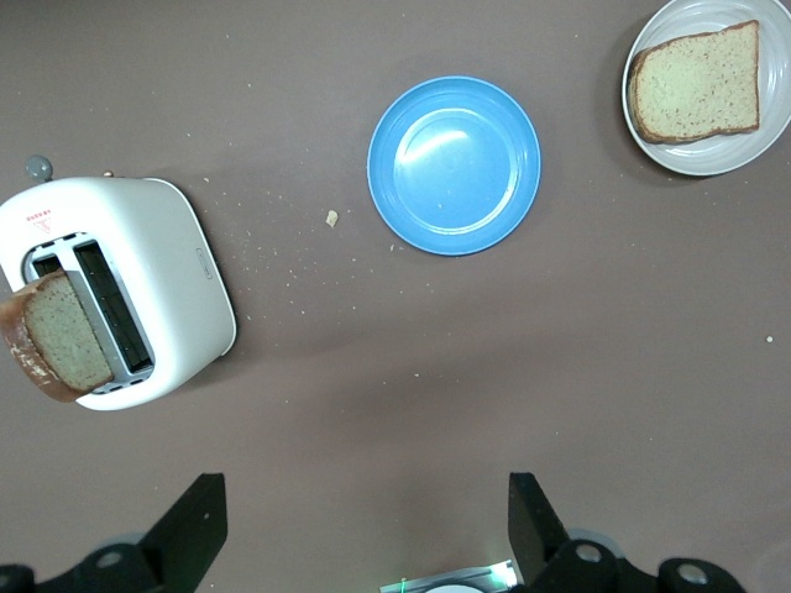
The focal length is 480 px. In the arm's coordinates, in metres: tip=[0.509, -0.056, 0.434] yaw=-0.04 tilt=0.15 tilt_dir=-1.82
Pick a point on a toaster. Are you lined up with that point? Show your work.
Toaster: pixel (127, 241)
Going straight down, the gripper lands at: (402, 268)
Offset right in the picture ~ -0.246 m
Offset up in the picture ~ 0.055 m
Picture right, in the arm's axes = (cos(yaw), sin(yaw)) = (cos(-0.04), sin(-0.04)) = (0.999, -0.040)
Picture up, in the arm's axes = (-sin(yaw), cos(yaw)) = (0.040, 0.999)
Move = offset right * picture right + offset up * picture up = -0.246 * (0.999, -0.040) + 0.055 * (0.040, 0.999) = (-0.244, 0.065) m
Target = tip + move = (0.509, -0.056) + (-0.244, 0.065) = (0.265, 0.009) m
Length of the move = sqrt((-0.244)**2 + 0.065**2) = 0.253 m
Lined up (within 0.02 m)? 0.253 >= 0.02, so no
